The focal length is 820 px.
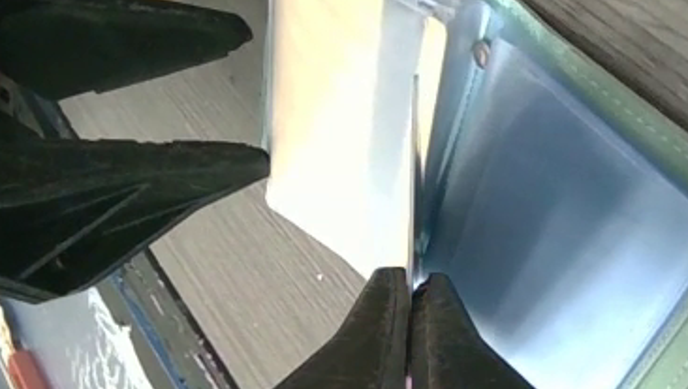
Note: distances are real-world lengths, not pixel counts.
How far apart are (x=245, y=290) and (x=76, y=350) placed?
39.7 cm

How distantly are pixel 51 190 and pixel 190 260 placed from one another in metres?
0.19

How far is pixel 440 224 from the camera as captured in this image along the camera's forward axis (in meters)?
0.21

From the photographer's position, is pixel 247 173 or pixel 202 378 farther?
pixel 202 378

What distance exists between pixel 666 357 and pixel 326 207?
108 millimetres

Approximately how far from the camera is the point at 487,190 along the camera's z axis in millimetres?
189

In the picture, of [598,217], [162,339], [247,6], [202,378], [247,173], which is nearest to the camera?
[598,217]

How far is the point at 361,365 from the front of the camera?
97 mm

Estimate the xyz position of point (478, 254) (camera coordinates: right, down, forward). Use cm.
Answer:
(3.3, 1.5, 19.8)

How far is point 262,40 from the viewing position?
27.5 centimetres

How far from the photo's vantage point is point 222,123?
325 mm

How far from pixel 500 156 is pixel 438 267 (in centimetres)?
4.2

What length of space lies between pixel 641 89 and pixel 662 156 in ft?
0.05

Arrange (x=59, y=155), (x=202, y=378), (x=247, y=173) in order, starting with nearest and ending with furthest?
(x=59, y=155) → (x=247, y=173) → (x=202, y=378)

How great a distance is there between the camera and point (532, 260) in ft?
0.60

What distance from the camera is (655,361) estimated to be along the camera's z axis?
164mm

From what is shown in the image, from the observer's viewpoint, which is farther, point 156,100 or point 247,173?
point 156,100

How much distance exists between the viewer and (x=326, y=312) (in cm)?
29.8

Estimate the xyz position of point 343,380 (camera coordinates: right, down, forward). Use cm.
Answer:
(0.0, 2.1, 9.2)

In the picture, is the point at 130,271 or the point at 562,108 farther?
the point at 130,271

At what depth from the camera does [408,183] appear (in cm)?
20.5

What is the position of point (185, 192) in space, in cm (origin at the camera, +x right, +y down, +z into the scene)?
(-4.7, -0.1, 24.8)
